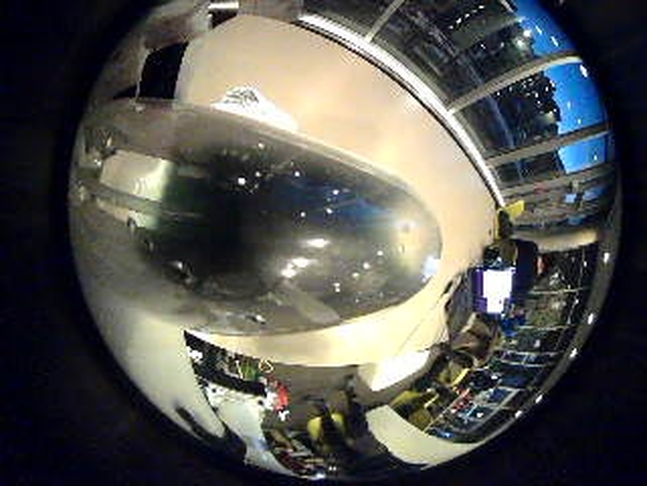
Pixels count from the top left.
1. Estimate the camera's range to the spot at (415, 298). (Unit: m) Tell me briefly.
Around 0.401 m.
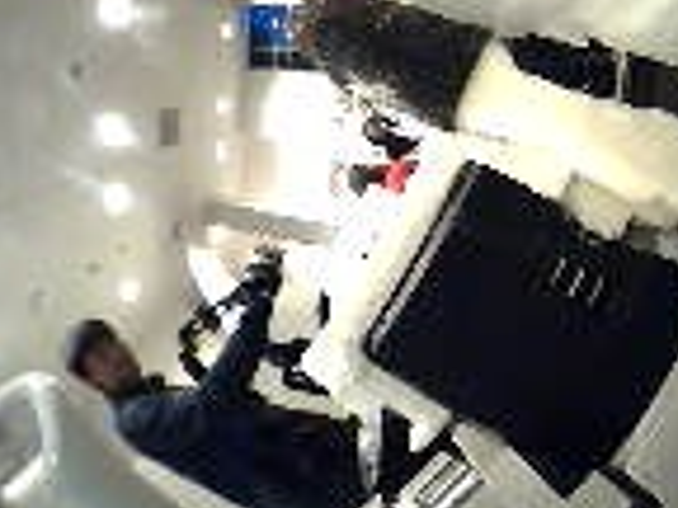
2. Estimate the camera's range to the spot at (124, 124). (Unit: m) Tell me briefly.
Around 3.666 m.
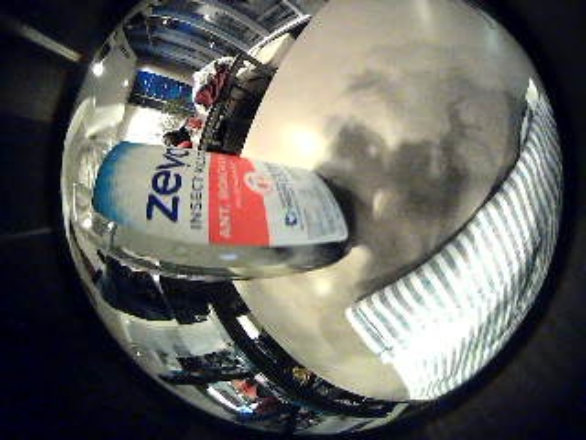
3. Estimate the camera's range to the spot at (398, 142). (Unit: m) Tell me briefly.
Around 0.104 m.
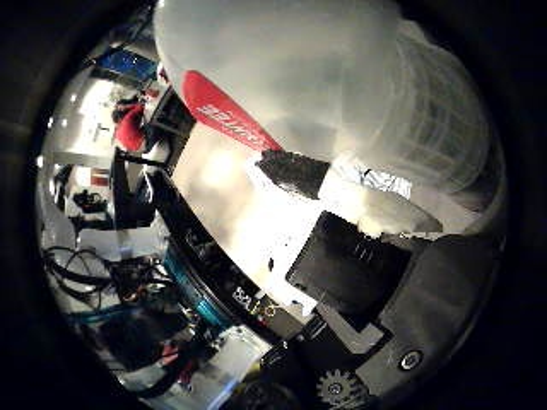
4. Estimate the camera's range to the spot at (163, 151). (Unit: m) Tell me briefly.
Around 1.321 m.
